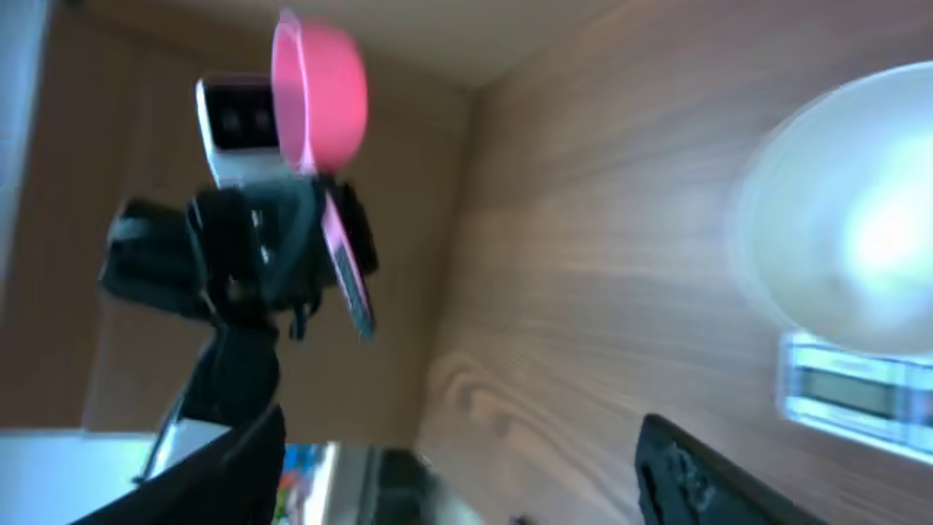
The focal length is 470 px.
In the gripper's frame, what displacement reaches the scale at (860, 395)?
0.279 meters to the right, 0.151 meters down, 0.190 meters forward
